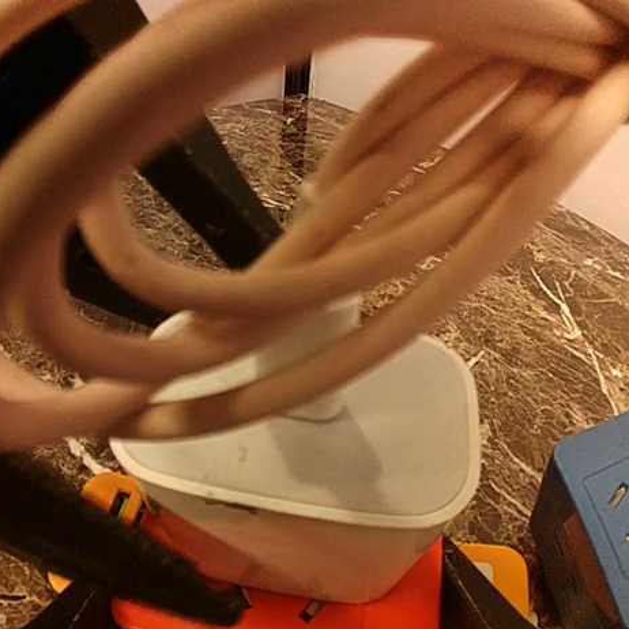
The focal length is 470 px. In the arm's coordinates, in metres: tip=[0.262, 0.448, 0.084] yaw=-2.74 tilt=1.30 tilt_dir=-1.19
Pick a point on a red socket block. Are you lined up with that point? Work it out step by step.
Red socket block: at (307, 620)
Going straight down, the gripper lands at: (281, 565)
Offset right in the image: about 0.003 m
Offset up in the image: about -0.018 m
Image right, in the arm's axes = (cos(yaw), sin(yaw)) = (cos(-2.74), sin(-2.74)) = (-0.920, -0.391)
Image up, in the arm's axes = (-sin(yaw), cos(yaw)) = (0.391, -0.920)
Move = offset right * image right + offset up * image up = 0.003 * (-0.920, -0.391) + (-0.018) * (0.391, -0.920) = (-0.010, 0.015) m
Target = tip + move = (0.262, 0.448) + (-0.010, 0.015) = (0.252, 0.463) m
Length of the move = sqrt((-0.010)^2 + 0.015^2) = 0.018 m
Lined up (within 0.02 m)? 0.018 < 0.02, so yes
